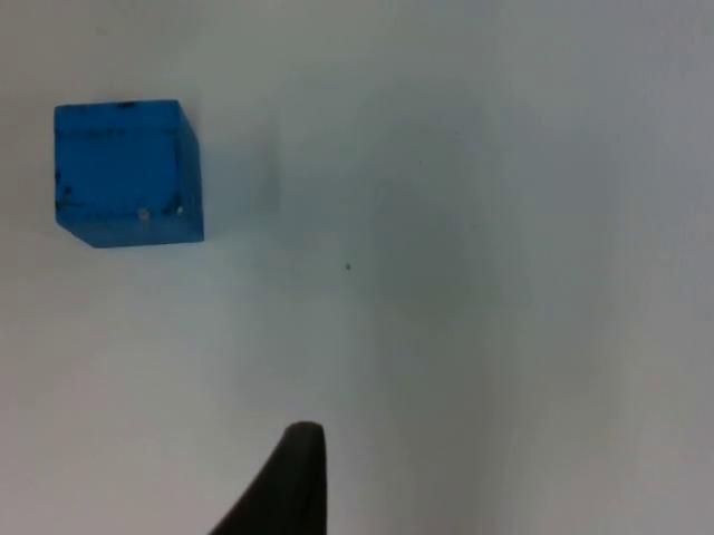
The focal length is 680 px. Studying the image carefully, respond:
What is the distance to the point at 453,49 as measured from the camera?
34.5 cm

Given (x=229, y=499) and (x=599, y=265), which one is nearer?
(x=229, y=499)

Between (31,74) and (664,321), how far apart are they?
327 millimetres

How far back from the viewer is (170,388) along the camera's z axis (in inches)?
12.26

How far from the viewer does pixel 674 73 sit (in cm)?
34.9

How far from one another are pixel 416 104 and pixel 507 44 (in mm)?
57

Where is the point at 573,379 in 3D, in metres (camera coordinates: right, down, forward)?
(0.103, 0.044, 0.322)

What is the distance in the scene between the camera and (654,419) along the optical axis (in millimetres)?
321

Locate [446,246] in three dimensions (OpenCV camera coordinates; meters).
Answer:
(0.044, -0.020, 0.329)

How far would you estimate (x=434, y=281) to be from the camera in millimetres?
326

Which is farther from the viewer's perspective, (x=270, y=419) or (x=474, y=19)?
(x=474, y=19)

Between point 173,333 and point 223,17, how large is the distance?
16.0 cm

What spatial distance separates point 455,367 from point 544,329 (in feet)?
0.154

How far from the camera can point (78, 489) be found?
0.302 m

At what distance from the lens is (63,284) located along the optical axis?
0.316 meters

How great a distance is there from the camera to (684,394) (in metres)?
0.323

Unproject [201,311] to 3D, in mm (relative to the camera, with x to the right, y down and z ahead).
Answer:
(-72, 11, 318)

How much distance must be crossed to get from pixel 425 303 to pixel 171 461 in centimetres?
13.7

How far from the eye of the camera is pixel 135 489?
30.4 centimetres

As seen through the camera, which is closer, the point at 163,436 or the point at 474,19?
the point at 163,436

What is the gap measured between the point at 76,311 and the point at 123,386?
41 mm
